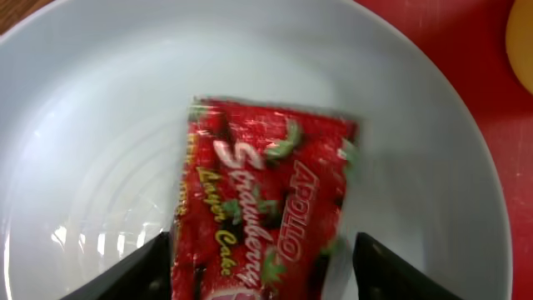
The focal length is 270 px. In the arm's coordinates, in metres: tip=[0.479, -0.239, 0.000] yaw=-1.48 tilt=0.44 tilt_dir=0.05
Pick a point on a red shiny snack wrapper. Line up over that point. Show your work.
Red shiny snack wrapper: at (266, 200)
Where the gripper would land: (264, 246)
Gap right in the picture ≈ 0.000 m
Gap up in the picture ≈ 0.016 m
Picture right, in the arm's axes = (cos(yaw), sin(yaw)) = (cos(-1.48), sin(-1.48)) = (0.091, -0.996)
Picture up, in the arm's axes = (-sin(yaw), cos(yaw)) = (0.996, 0.091)
Move = gap right × picture right + gap up × picture up = 0.000 × (0.091, -0.996) + 0.016 × (0.996, 0.091) = (0.016, 0.001) m
New position = tip + move = (0.479, -0.239) + (0.016, 0.001) = (0.495, -0.238) m
Distance to move = √(0.016² + 0.001²) = 0.016 m
Lined up before the move (within 0.02 m)? 0.016 < 0.02, so yes
